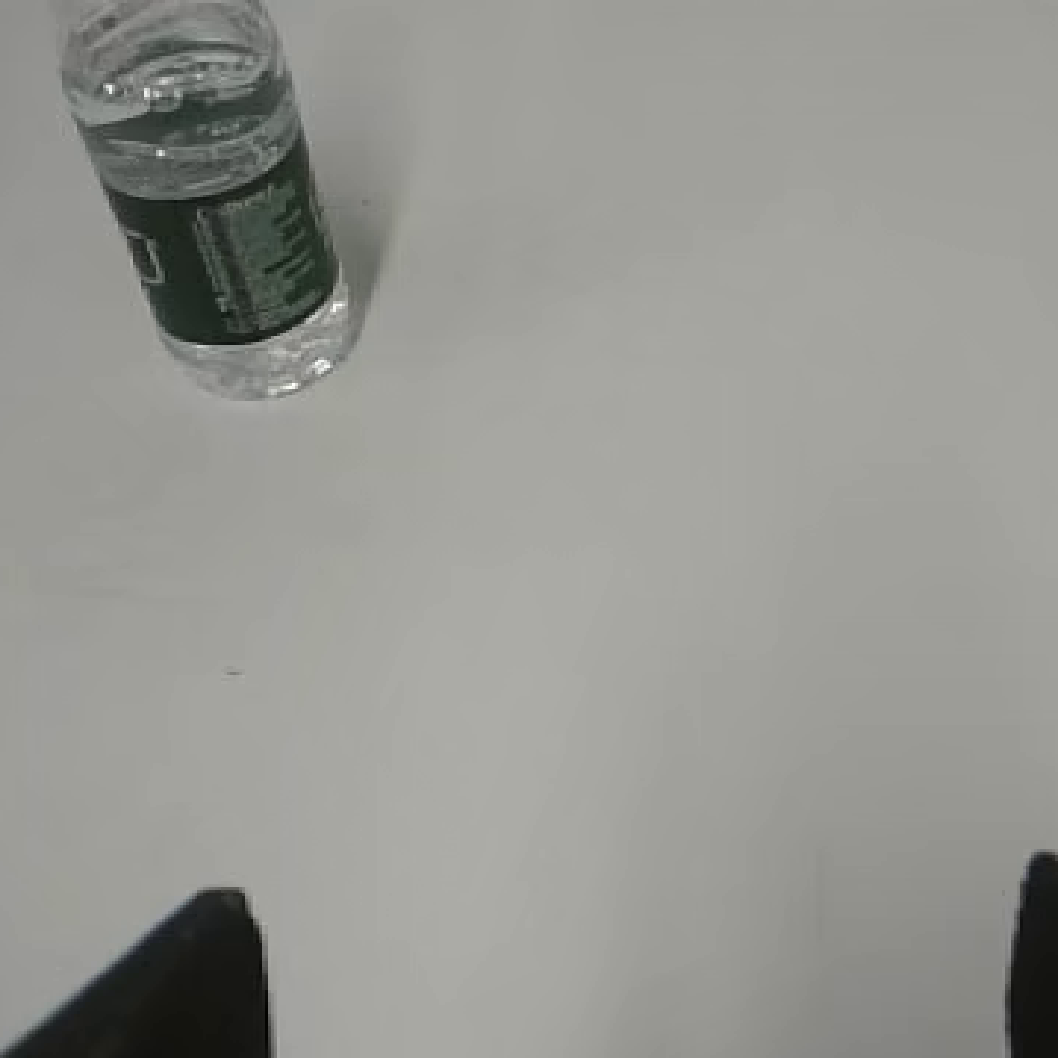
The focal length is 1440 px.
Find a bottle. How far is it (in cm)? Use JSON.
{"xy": [213, 204], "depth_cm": 40.7}
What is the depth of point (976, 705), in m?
0.396
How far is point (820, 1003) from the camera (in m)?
0.347
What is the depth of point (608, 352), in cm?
48.0
